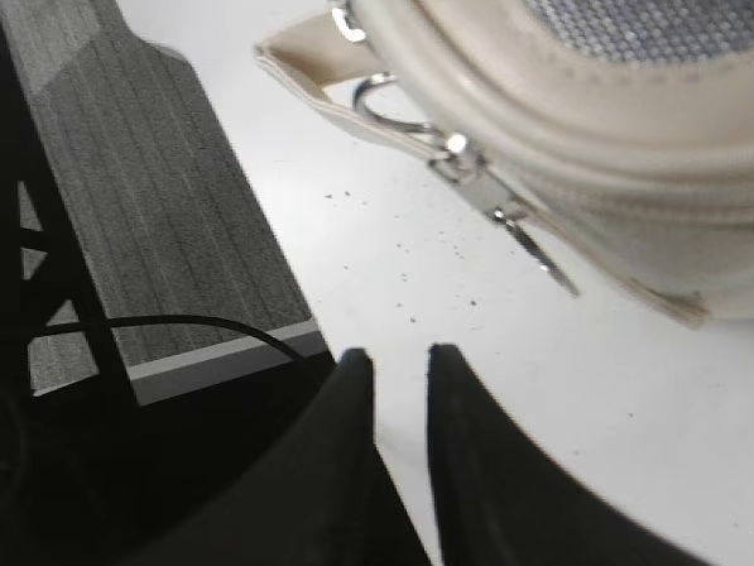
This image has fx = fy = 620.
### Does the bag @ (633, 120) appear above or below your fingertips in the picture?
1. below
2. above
2. above

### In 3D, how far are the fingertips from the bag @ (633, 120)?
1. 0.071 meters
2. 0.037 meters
1. 0.071 meters

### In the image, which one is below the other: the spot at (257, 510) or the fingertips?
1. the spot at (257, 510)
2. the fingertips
1. the spot at (257, 510)

